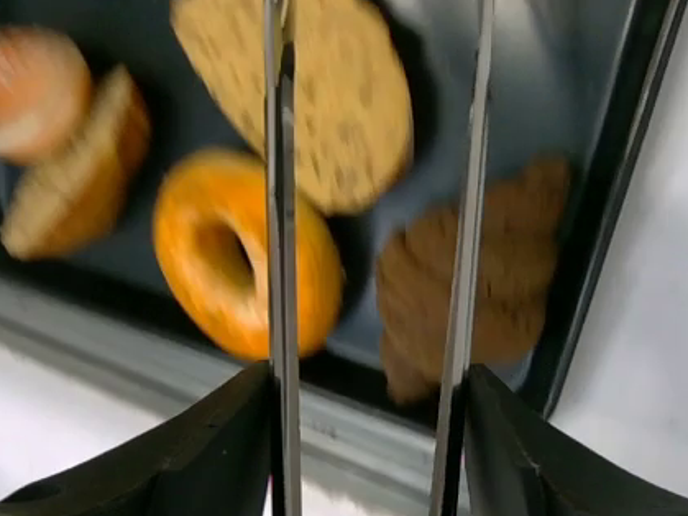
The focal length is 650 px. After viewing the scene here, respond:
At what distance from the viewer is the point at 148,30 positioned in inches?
12.31

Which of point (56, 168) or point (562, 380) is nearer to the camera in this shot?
point (562, 380)

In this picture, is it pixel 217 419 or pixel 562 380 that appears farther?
pixel 562 380

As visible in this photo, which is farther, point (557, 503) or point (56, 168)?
point (56, 168)

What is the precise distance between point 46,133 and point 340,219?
0.14 metres

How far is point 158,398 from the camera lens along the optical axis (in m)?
0.39

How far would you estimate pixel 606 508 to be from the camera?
0.06m

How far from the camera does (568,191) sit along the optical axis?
249 mm

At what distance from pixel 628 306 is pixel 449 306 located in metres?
0.08

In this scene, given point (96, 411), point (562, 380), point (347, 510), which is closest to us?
point (562, 380)

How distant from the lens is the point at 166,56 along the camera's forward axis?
0.31 m

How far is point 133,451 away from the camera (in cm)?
9.3

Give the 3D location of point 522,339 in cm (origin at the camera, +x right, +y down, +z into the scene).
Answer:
(6.8, 3.1, 24.1)

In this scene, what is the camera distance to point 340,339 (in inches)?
12.50

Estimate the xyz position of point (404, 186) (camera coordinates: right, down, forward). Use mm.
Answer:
(27, -31, 281)

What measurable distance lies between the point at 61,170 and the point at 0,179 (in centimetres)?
8.8

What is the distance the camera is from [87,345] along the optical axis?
0.41m

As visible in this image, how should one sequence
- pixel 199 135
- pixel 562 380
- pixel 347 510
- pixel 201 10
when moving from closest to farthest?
pixel 562 380 < pixel 201 10 < pixel 199 135 < pixel 347 510

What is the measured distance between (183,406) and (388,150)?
21.3 cm

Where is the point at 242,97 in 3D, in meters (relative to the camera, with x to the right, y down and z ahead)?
(-0.042, -0.066, 0.277)

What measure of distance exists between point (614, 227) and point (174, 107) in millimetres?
209

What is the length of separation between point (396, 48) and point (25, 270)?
0.25m

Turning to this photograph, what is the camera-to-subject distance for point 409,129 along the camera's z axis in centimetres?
25.2
